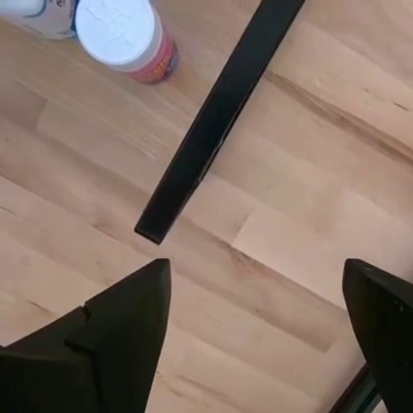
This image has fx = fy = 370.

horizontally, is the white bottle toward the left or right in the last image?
Left.
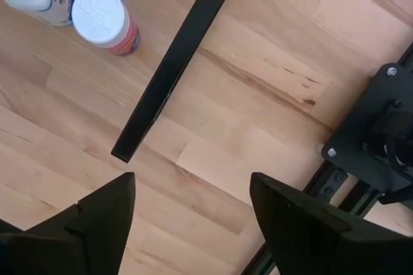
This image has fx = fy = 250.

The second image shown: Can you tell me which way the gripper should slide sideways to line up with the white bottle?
Left.
